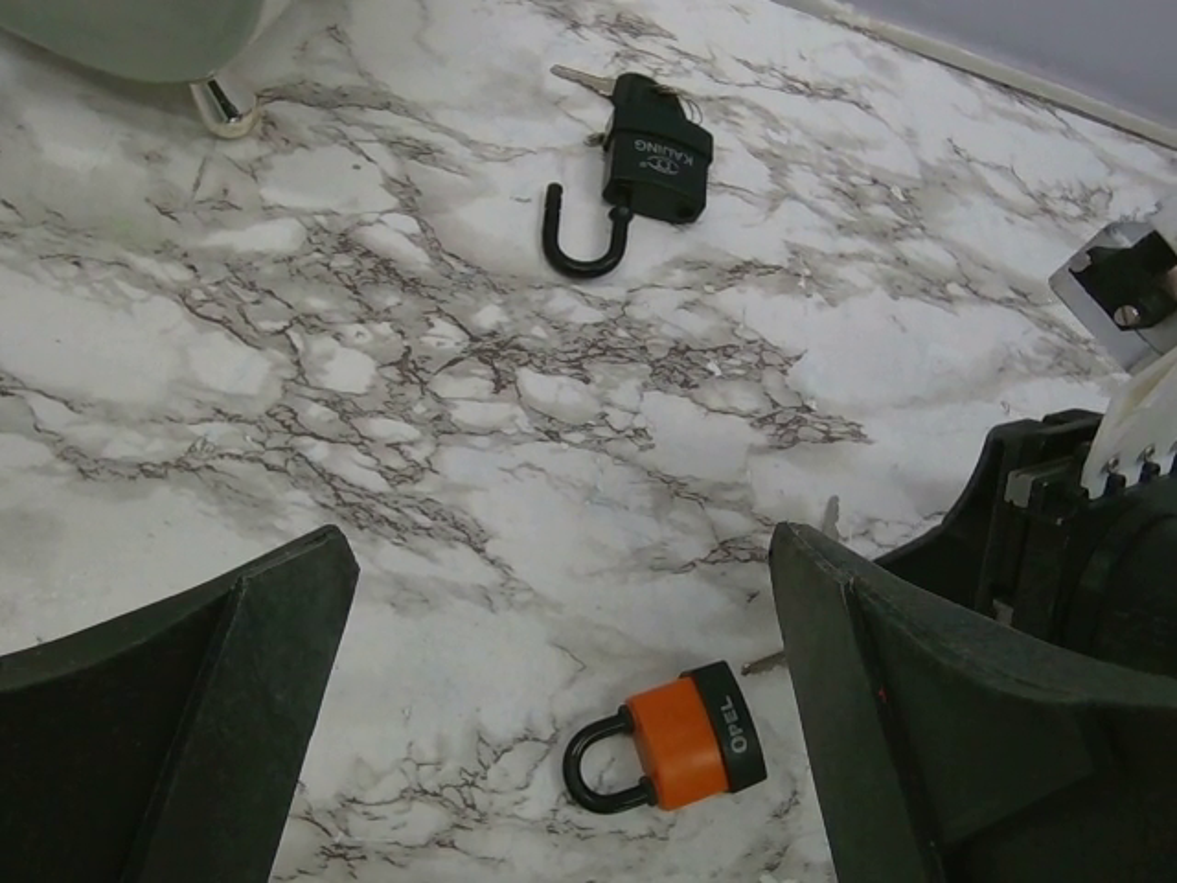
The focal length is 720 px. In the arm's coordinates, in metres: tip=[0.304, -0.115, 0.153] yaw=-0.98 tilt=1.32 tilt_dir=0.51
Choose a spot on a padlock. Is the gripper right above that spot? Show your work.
Padlock: at (692, 727)
Where the gripper would land: (462, 651)
Error right in the picture ≈ 0.083 m
Error up in the picture ≈ -0.028 m
Picture right, in the arm's axes = (cos(yaw), sin(yaw)) = (cos(-0.98), sin(-0.98)) = (0.557, -0.830)
Picture up, in the arm's axes = (-sin(yaw), cos(yaw)) = (0.830, 0.557)
Move = error right × picture right + error up × picture up = 0.083 × (0.557, -0.830) + (-0.028) × (0.830, 0.557) = (0.023, -0.084) m
Goal = tip + move = (0.304, -0.115) + (0.023, -0.084) = (0.327, -0.199) m
Length of the move = √(0.023² + (-0.084)²) = 0.087 m
Lined up (within 0.02 m)? 0.087 ≥ 0.02, so no
